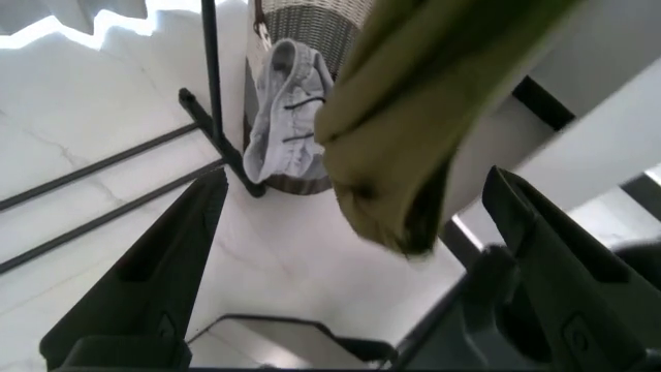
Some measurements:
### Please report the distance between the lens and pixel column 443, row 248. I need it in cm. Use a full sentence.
The distance from the camera to pixel column 443, row 248 comes out to 93.5 cm.

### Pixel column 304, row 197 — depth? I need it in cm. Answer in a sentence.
The distance from the camera to pixel column 304, row 197 is 91.6 cm.

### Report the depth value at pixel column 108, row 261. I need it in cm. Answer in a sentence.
By my estimate, pixel column 108, row 261 is 73.2 cm from the camera.

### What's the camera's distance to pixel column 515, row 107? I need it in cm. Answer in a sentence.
Looking through the camera, pixel column 515, row 107 is about 133.1 cm away.

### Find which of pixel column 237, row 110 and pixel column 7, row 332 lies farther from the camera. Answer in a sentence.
As for pixel column 237, row 110 and pixel column 7, row 332, the farther away is pixel column 237, row 110.

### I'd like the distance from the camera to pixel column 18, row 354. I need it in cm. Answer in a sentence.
Pixel column 18, row 354 appears at a camera distance of 62.0 cm.

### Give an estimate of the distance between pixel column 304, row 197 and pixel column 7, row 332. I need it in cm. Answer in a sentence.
A straight line from pixel column 304, row 197 to pixel column 7, row 332 would be 66.5 cm long.

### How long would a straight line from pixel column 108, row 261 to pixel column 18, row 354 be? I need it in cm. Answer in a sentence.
The Euclidean distance from pixel column 108, row 261 to pixel column 18, row 354 measures 20.9 cm.

